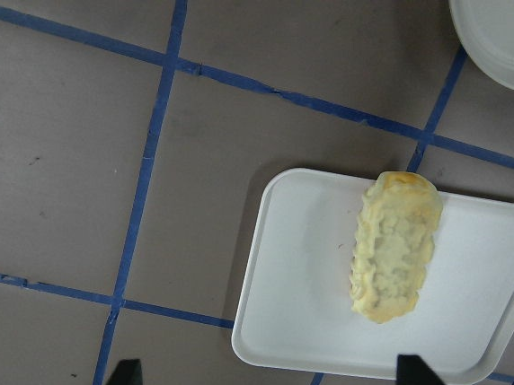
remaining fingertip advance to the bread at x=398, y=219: 7.7 in.
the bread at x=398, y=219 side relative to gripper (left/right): Right.
